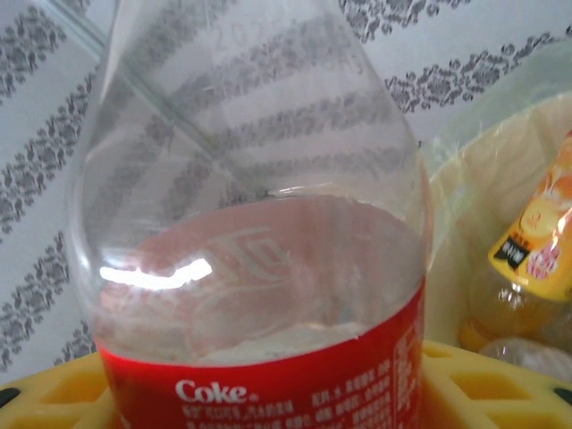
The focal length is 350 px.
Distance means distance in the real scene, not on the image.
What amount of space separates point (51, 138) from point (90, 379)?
75.0 centimetres

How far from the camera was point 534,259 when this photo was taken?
25.3cm

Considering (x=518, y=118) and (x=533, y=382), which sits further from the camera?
(x=518, y=118)

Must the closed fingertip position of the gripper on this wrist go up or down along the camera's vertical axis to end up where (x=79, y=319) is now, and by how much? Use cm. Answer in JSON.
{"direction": "down", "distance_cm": 17.2}

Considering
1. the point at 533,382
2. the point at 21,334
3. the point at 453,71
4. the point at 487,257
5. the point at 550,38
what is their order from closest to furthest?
the point at 533,382
the point at 487,257
the point at 550,38
the point at 453,71
the point at 21,334

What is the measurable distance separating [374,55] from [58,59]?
0.60 meters

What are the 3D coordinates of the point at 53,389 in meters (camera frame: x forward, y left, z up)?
(0.065, 0.044, -0.032)

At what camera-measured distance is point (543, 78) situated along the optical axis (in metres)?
0.26

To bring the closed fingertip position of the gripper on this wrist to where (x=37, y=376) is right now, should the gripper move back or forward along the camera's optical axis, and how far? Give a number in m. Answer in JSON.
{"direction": "back", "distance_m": 0.025}

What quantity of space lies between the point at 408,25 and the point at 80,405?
1.620 ft

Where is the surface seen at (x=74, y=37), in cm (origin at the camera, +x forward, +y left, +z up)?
(69.0, 42.0, 36.0)

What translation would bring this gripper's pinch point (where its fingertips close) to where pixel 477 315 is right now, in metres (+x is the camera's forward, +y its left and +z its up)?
(0.203, -0.162, -0.047)

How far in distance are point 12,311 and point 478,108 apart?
787 mm

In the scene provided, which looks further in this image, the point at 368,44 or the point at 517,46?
the point at 368,44

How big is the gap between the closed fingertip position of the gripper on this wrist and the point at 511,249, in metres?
0.24

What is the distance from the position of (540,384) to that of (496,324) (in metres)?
0.26

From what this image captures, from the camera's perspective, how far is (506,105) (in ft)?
0.88

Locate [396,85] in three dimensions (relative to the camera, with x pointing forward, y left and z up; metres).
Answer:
(0.513, -0.162, 0.195)

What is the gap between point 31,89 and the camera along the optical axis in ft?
2.12

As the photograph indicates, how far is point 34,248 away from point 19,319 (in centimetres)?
13.3

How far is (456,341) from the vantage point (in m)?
0.31

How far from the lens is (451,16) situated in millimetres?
399

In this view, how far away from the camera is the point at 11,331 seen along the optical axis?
633 mm

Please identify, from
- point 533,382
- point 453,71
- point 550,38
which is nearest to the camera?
point 533,382

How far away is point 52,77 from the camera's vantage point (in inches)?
26.24

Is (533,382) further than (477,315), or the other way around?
(477,315)

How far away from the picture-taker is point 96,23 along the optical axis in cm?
67.8
